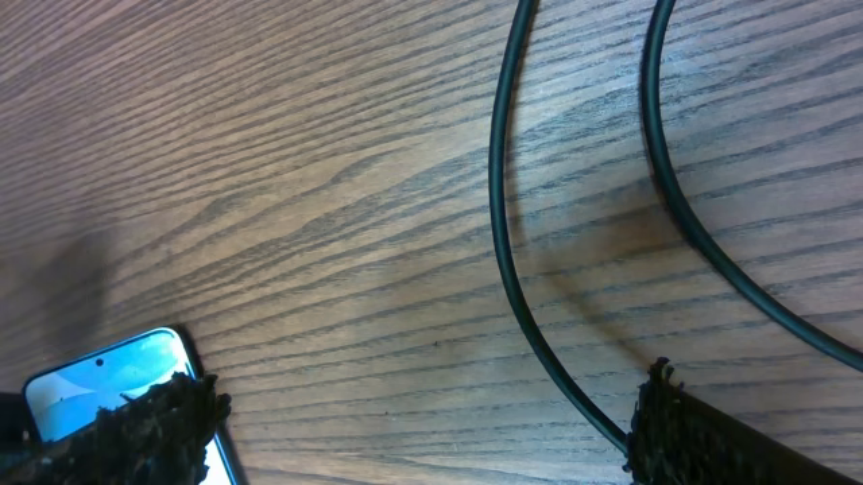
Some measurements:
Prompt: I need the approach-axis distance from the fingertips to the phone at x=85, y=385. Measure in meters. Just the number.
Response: 0.084

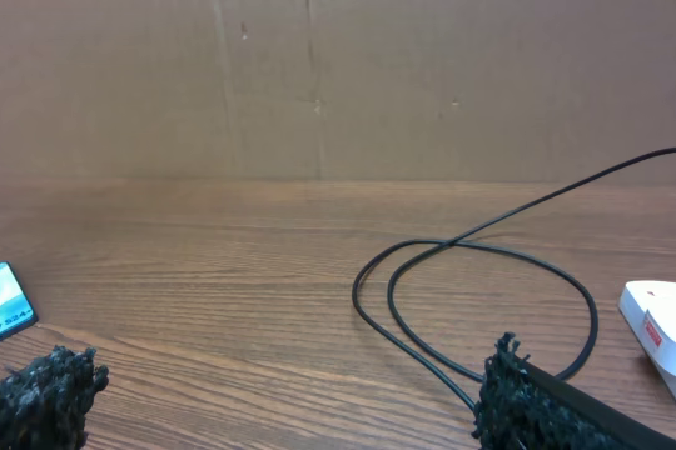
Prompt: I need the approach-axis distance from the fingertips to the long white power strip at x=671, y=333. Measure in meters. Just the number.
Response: 0.129

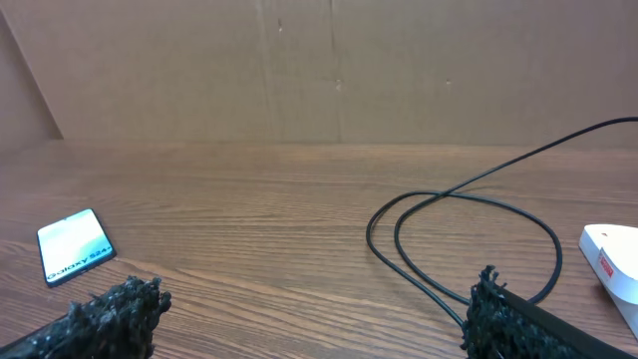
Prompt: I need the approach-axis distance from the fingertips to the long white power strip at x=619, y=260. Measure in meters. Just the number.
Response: 0.135

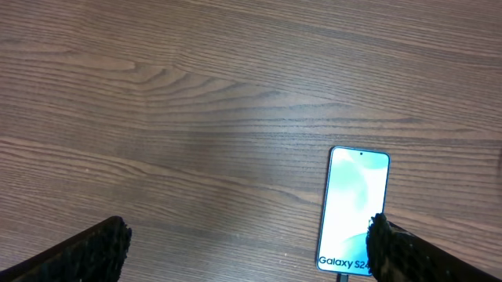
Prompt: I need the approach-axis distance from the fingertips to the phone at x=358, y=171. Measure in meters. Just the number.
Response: 0.199

